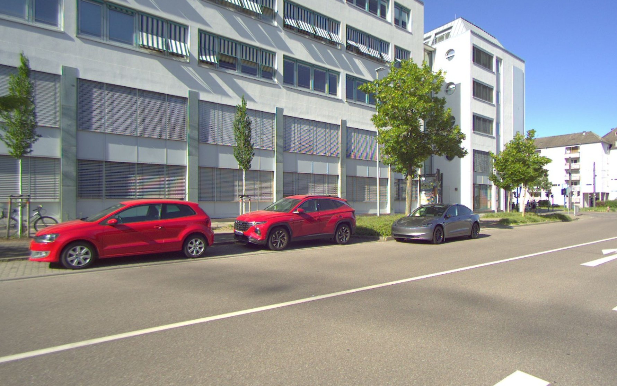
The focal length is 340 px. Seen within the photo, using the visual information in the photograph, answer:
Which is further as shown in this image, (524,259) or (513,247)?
(513,247)

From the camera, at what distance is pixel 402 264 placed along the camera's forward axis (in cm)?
778

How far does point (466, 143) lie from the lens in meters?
35.5

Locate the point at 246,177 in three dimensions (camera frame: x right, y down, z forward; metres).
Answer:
(-3.71, -0.91, 20.77)

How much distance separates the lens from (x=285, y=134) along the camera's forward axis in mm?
22198

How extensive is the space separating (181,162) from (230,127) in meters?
3.48

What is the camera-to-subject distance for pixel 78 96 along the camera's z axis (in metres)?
15.7

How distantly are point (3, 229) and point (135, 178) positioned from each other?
20.1 feet

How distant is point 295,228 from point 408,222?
4324 mm

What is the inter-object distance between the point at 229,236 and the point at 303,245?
2884mm

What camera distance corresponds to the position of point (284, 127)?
22.2m

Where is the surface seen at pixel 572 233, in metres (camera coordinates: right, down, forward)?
(11.96, 1.78, 15.07)

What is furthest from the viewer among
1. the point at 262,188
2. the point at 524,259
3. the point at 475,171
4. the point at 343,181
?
the point at 475,171

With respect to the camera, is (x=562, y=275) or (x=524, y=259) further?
(x=524, y=259)

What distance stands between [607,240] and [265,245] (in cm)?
1268

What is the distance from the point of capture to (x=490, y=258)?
27.5ft

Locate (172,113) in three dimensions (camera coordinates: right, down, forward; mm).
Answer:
(-7127, -4028, 18206)

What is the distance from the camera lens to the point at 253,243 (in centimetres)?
1138

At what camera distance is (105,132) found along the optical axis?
1637cm

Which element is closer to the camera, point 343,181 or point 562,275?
point 562,275

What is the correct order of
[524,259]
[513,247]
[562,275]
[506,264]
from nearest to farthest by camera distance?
1. [562,275]
2. [506,264]
3. [524,259]
4. [513,247]

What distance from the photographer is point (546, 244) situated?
11.3m

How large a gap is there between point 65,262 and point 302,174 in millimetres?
16782
